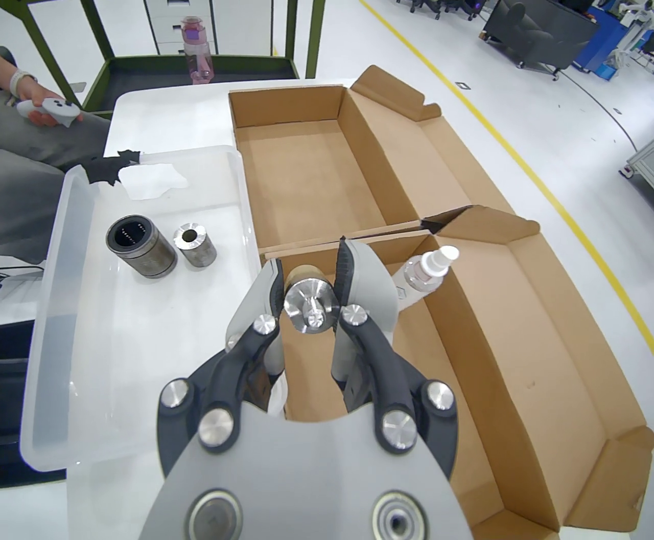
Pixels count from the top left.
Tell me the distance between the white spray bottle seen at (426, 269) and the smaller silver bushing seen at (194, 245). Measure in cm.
25.5
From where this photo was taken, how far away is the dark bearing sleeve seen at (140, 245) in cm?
25.9
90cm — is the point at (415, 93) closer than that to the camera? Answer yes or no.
Yes.
